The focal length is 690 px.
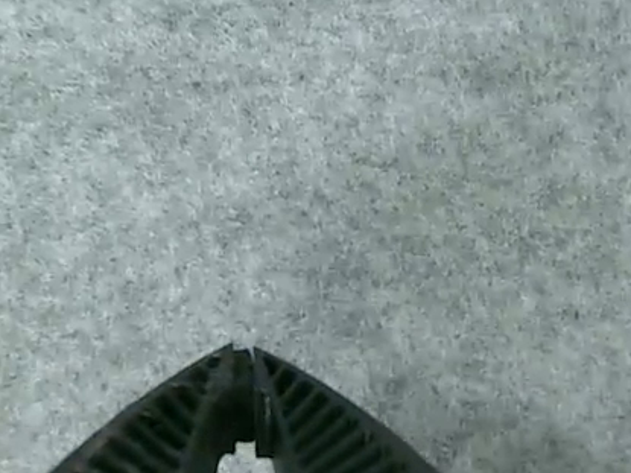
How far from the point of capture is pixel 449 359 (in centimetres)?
15.9

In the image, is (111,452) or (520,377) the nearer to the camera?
(111,452)

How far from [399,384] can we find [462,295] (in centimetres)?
2.5

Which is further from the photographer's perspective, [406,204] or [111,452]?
[406,204]

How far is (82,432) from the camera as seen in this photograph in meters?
0.156

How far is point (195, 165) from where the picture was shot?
16.4cm

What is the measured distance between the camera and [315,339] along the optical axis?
0.521 ft

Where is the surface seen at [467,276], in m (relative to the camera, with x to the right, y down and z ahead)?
(0.035, 0.009, 0.161)

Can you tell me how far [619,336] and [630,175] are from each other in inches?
1.48

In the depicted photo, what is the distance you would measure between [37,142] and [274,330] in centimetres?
7.3

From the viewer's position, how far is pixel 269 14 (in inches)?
6.66

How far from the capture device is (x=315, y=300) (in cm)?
16.0

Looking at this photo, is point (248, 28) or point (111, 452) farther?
point (248, 28)

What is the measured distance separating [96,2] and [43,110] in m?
0.029

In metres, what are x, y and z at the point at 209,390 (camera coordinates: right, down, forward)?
(-0.018, 0.026, 0.117)

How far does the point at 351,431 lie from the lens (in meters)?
0.107

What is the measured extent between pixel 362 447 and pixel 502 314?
0.226 feet

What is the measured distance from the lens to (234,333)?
0.522 feet

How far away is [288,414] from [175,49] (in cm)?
9.7

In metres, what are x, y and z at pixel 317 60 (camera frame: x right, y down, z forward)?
(0.000, -0.042, 0.168)

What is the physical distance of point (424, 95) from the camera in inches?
6.57
